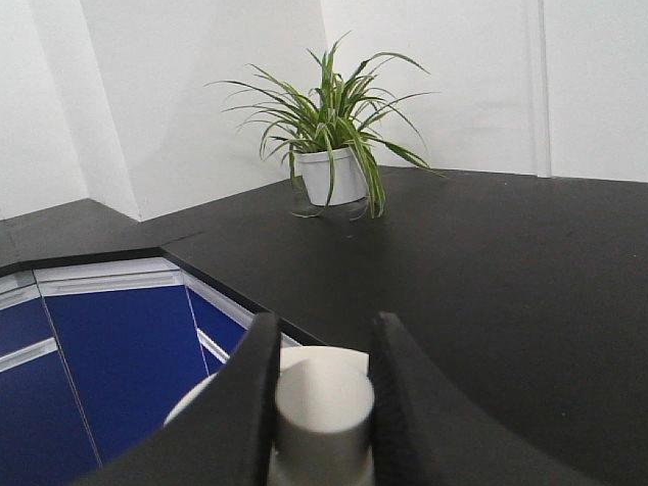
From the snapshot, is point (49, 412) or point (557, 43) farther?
point (49, 412)

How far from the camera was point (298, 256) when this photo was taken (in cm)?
88.9

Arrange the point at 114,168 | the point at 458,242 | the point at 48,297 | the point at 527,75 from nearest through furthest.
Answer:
the point at 458,242
the point at 527,75
the point at 48,297
the point at 114,168

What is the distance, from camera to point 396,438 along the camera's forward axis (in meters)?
0.081

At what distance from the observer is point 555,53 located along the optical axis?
102.2cm

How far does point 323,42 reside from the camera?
1.592 metres

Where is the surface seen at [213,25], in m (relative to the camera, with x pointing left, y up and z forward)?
(0.305, 0.602, 1.374)

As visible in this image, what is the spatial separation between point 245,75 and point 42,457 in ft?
3.825

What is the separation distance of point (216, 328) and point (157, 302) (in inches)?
8.09

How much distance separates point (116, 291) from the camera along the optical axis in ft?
3.917

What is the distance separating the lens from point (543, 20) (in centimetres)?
101.7

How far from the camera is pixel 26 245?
1333 mm

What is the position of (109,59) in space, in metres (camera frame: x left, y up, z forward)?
(0.533, 0.458, 1.248)

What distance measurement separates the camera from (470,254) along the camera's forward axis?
76.5 centimetres

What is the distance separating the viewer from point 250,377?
0.294ft

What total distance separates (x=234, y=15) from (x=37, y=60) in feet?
2.692

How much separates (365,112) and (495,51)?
47.6cm

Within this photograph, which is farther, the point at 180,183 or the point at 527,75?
the point at 180,183

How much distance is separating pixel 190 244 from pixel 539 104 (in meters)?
0.810

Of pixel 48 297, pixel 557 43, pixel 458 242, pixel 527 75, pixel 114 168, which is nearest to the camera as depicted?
pixel 458 242

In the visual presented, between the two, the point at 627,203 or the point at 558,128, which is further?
the point at 558,128

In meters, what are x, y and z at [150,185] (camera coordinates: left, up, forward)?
(0.470, 0.157, 1.364)

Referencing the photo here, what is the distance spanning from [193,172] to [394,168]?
581 millimetres
